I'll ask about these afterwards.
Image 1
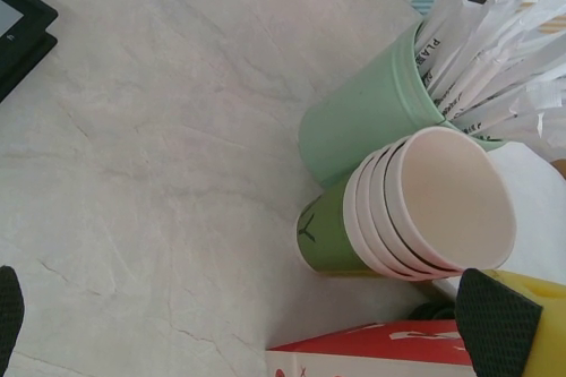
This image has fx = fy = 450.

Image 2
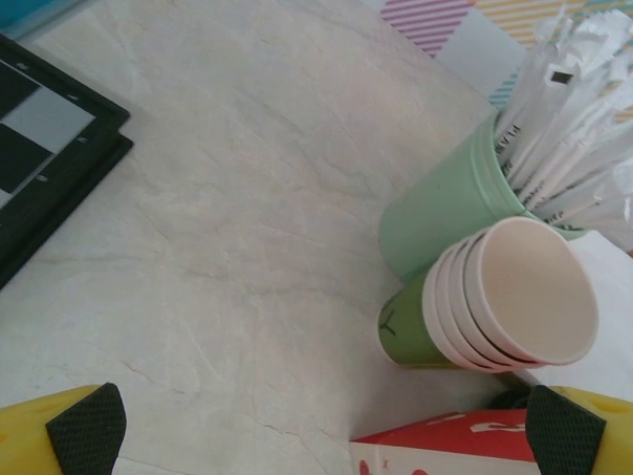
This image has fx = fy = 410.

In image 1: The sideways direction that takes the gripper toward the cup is right.
